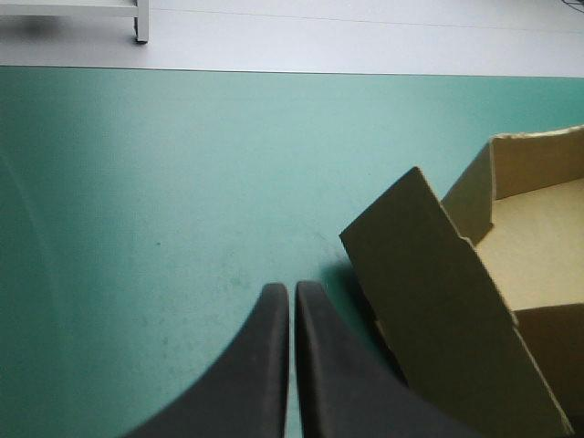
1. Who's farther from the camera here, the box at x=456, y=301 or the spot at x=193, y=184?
The farther one is the spot at x=193, y=184.
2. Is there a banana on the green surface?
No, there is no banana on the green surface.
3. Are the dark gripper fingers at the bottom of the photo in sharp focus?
They look soft and blurred rather than sharp.
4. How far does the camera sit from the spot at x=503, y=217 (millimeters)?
Roughly 476mm from the viewpoint.
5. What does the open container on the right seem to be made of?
It seems to be made of cardboard.
